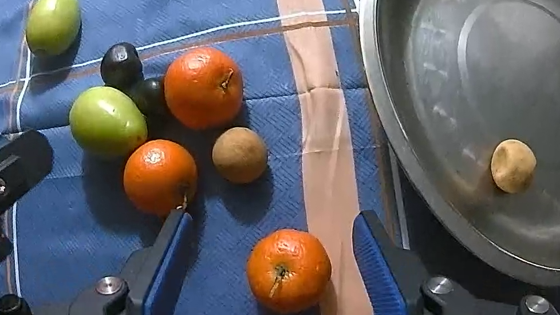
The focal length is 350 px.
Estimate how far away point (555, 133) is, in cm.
15.5
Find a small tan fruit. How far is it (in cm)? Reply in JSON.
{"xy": [513, 164], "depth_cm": 13.7}
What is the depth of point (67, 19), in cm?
19.7
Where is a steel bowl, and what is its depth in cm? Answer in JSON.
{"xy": [386, 9], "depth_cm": 16.4}
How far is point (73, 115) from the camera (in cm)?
16.4
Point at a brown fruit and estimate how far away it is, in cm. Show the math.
Location: (240, 153)
Edges: (239, 126), (239, 184)
Apparent span = 184 - 126 = 58 px
Physical span ≈ 2.7 cm
Depth = focal length * physical span / apparent span = 350 * 2.7 / 58 = 16.3 cm
